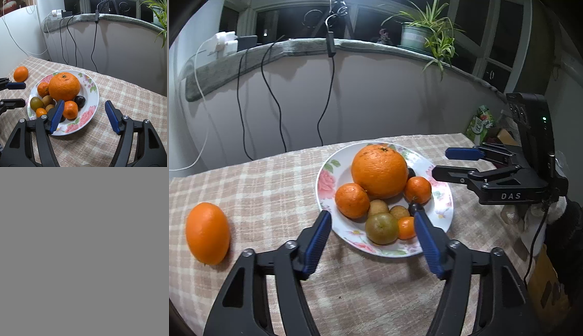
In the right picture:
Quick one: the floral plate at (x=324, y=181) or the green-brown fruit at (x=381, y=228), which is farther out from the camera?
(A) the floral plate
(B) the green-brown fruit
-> A
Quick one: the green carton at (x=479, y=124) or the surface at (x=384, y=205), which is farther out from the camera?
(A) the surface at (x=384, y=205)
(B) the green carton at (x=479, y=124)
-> B
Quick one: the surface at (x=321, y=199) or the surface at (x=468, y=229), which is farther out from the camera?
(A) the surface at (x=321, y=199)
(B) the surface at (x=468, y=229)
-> B
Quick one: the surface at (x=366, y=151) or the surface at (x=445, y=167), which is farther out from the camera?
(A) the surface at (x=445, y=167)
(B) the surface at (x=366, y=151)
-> B
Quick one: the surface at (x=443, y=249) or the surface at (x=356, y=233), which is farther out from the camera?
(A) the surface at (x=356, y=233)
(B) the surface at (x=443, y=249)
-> A
